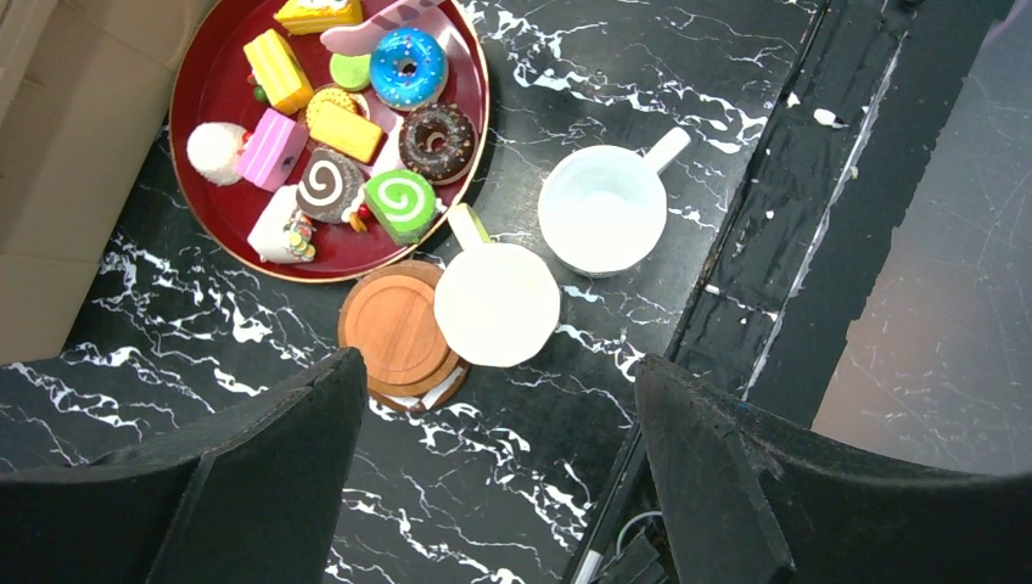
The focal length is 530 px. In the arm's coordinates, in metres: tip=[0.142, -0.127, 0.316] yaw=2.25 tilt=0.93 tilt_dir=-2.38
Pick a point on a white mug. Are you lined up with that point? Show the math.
White mug: pixel (604, 191)
Going straight down, the gripper lands at: (537, 339)
Error right in the image ~ 0.045 m
Error up in the image ~ 0.102 m
Image right, in the arm's axes = (cos(yaw), sin(yaw)) = (cos(2.25), sin(2.25)) = (-0.628, 0.778)
Image up, in the arm's axes = (-sin(yaw), cos(yaw)) = (-0.778, -0.628)
Move = error right * image right + error up * image up = 0.045 * (-0.628, 0.778) + 0.102 * (-0.778, -0.628) = (-0.108, -0.029) m
New position = tip + move = (0.142, -0.127) + (-0.108, -0.029) = (0.034, -0.156) m
Distance to move = sqrt((-0.108)**2 + (-0.029)**2) = 0.112 m
Lined up (within 0.02 m)? 0.112 >= 0.02, so no
